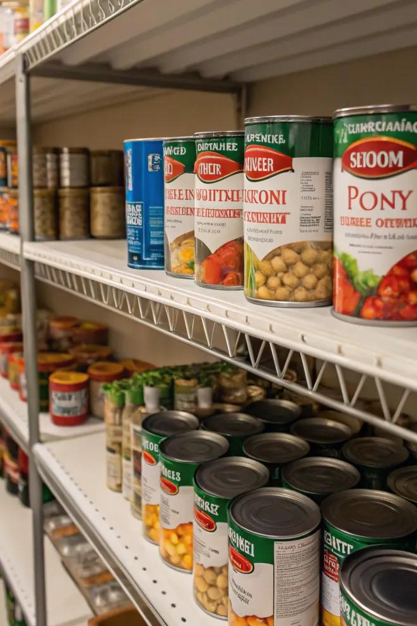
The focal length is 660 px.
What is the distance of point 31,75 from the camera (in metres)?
1.37

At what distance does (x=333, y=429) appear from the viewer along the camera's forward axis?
3.27 feet

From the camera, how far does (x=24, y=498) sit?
2.16 meters

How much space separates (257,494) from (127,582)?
1.07 ft

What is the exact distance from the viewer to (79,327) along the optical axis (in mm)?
2055

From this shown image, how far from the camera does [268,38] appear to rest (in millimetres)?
1051

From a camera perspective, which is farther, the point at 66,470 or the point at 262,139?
the point at 66,470

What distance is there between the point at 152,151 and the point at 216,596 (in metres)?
0.63

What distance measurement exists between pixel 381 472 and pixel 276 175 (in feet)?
1.37

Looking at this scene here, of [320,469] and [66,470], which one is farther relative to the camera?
[66,470]

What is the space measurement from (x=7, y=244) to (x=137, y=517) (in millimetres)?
761

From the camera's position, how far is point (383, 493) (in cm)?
77

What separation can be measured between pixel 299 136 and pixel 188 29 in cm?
51

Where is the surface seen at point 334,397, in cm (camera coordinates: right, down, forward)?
(11, 7, 59)

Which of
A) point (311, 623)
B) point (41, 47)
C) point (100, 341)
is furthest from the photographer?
point (100, 341)

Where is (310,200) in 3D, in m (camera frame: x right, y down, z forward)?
(0.10, -0.11, 0.65)

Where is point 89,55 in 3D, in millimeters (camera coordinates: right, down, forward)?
(-239, -518, 1299)

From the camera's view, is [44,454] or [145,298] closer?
[145,298]

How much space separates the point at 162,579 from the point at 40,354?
1.03m

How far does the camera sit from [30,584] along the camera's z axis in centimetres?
175

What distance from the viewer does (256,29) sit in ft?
3.33

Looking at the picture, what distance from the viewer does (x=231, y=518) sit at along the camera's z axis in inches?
29.9

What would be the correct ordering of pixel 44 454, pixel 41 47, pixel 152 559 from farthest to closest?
pixel 44 454
pixel 41 47
pixel 152 559
